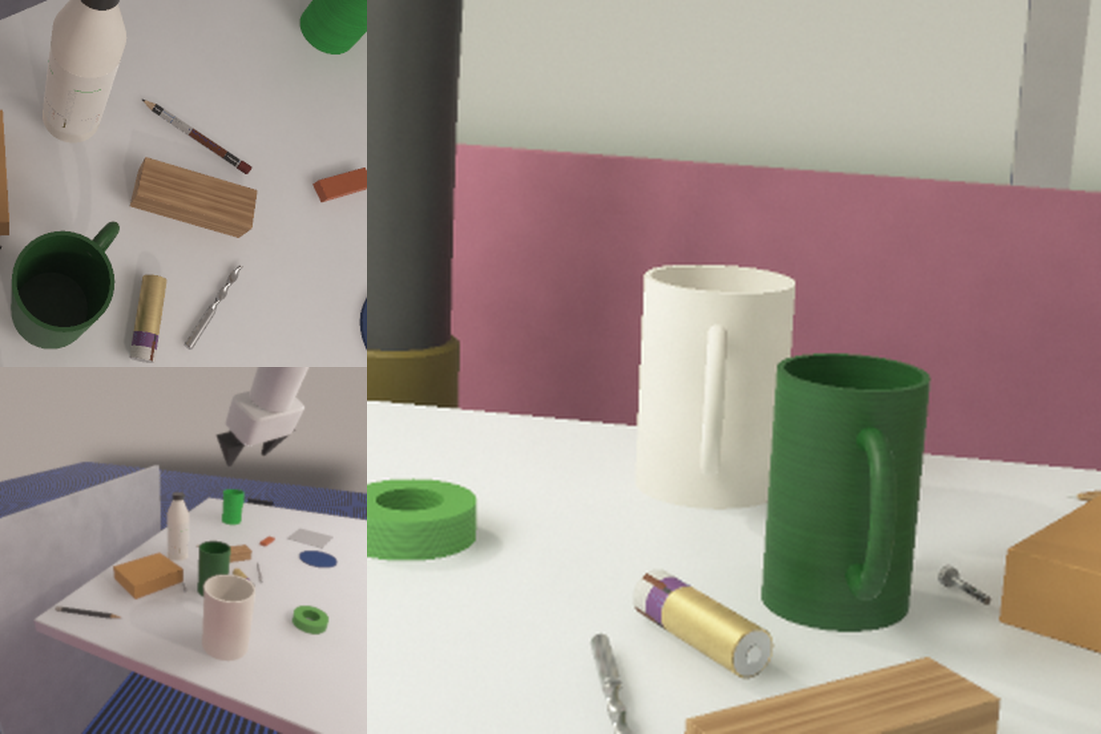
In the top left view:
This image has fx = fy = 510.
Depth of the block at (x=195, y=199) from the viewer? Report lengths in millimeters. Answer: 459 mm
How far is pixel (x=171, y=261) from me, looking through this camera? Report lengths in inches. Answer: 18.1 in
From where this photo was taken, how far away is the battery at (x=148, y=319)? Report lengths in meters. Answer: 0.410 m
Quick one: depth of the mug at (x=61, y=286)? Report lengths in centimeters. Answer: 41.4 cm
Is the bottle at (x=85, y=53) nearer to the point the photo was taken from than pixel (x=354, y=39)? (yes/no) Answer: yes
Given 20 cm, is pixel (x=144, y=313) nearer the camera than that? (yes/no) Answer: no
